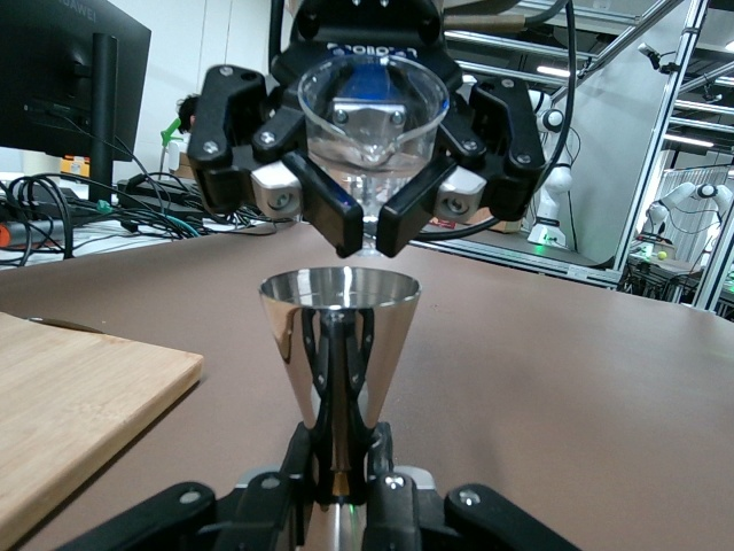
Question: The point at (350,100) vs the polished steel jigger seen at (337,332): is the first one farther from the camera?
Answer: yep

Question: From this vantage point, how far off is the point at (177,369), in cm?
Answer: 30.2

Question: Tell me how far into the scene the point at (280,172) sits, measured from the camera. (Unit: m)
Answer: 0.171

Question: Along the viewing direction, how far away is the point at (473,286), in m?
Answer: 0.904

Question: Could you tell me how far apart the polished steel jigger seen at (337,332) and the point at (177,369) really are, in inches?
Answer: 9.2

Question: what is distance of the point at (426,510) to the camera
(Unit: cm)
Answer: 11.3

